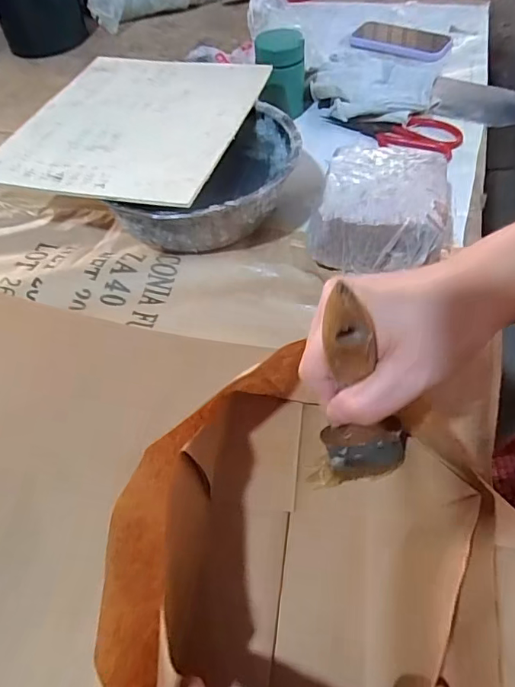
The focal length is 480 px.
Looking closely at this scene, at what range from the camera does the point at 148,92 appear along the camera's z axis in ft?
1.83

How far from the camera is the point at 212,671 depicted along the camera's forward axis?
0.825 ft

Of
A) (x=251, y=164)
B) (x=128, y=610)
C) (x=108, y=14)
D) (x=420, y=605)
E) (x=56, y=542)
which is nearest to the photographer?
(x=128, y=610)

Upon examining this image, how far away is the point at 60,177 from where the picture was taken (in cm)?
45.7

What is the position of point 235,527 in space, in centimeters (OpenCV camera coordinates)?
(-1.4, 11.5, 29.8)

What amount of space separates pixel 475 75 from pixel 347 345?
0.66 metres

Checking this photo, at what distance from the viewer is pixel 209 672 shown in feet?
0.82

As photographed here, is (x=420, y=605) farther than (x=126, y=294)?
No

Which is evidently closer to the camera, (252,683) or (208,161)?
(252,683)

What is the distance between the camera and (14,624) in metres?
0.27

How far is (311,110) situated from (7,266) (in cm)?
44.8

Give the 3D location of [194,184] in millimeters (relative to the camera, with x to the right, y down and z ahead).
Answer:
(-57, -143, 430)

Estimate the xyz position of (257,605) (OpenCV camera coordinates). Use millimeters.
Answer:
(0, 151, 274)

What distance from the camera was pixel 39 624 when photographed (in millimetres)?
271

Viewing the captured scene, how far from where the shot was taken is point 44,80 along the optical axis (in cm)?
79.6

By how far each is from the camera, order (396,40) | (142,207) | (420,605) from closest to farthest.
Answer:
(420,605), (142,207), (396,40)

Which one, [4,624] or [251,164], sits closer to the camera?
[4,624]

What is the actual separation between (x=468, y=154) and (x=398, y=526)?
0.48 meters

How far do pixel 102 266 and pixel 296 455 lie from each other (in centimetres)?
28.7

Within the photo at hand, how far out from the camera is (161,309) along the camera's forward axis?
454 mm

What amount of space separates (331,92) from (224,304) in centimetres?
38.1

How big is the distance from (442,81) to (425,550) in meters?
0.63

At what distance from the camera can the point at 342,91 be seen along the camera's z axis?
63.4 cm
